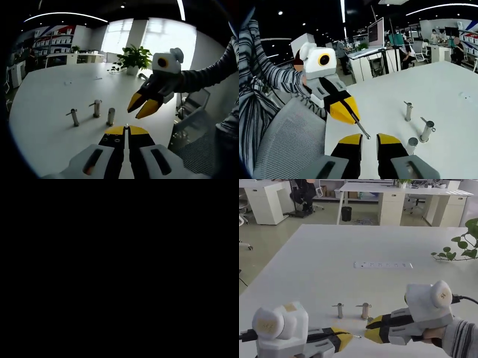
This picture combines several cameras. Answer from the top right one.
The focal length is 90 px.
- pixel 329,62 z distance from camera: 19 centimetres
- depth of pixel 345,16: 316 centimetres
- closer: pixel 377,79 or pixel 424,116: pixel 424,116
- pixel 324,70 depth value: 19 centimetres
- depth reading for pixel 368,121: 28 centimetres
